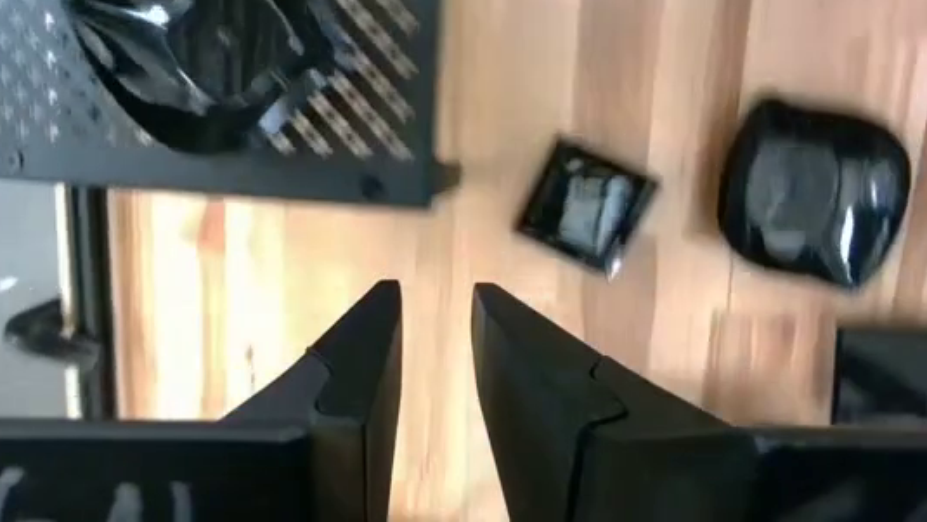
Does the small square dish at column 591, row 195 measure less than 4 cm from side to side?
no
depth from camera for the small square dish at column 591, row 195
approximately 317 mm
